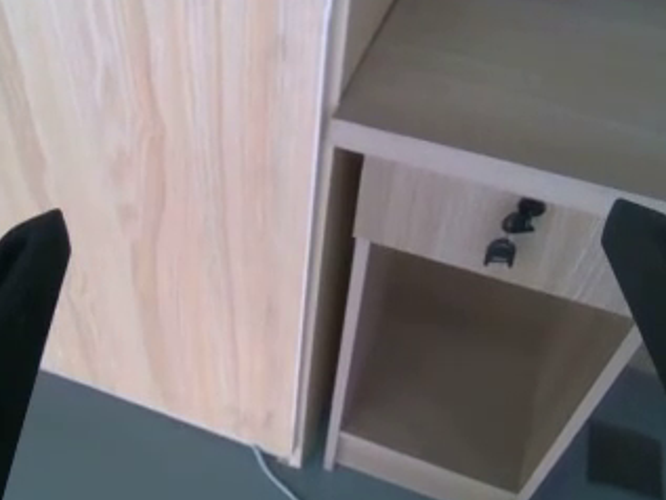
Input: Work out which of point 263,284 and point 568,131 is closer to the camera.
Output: point 568,131
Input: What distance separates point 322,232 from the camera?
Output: 668 millimeters
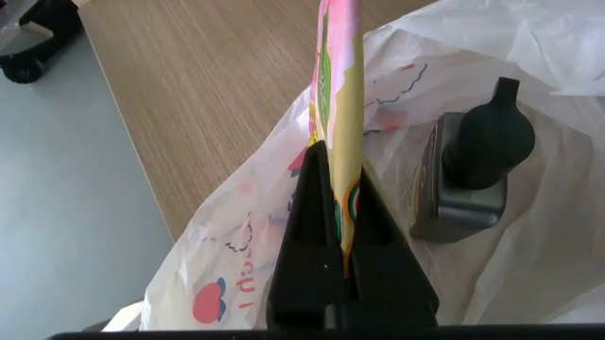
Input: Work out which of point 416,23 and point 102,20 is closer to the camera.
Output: point 416,23
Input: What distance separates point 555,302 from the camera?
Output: 219 millimeters
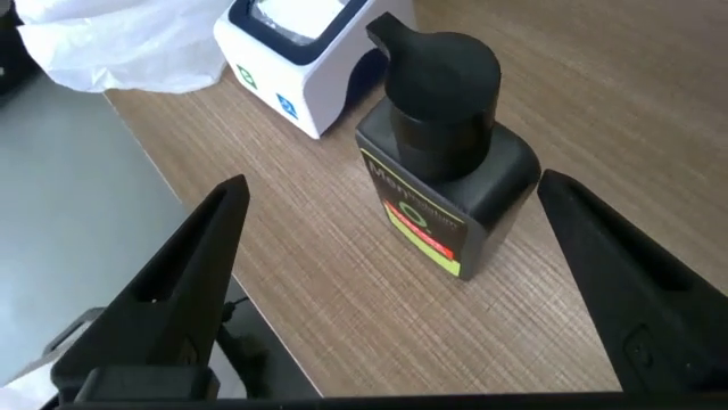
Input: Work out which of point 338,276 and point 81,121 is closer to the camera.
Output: point 338,276
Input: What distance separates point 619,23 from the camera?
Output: 255 millimeters
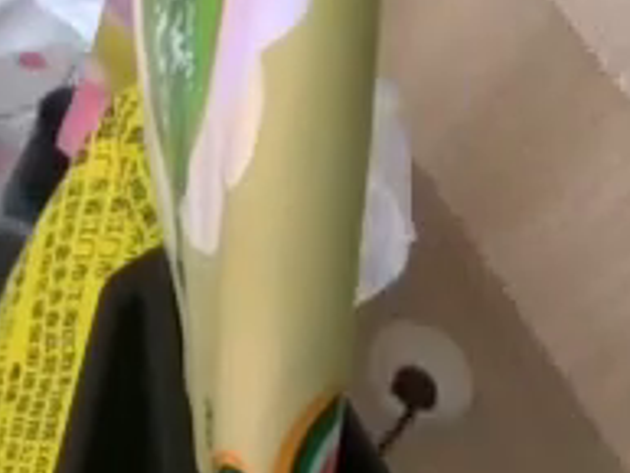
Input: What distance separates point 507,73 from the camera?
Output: 542 millimeters
